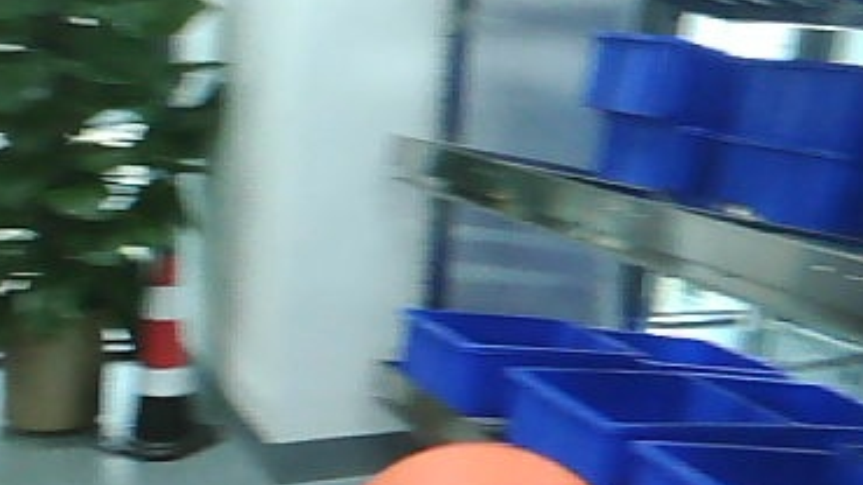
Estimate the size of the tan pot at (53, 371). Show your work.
Real size ≈ 23.6 cm
Edges: (53, 336), (53, 432)
Size in the image = 432 − 336 = 96 px
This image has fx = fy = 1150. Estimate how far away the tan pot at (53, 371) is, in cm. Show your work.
Depth = focal length × real size ÷ size in the image = 1150 × 23.6 ÷ 96 = 282.7 cm
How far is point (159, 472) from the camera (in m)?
2.604
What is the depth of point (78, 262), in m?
2.623
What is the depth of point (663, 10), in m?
2.620
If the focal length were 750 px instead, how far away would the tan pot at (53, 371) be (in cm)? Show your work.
Depth = focal length × real size ÷ size in the image = 750 × 23.6 ÷ 96 = 184.4 cm
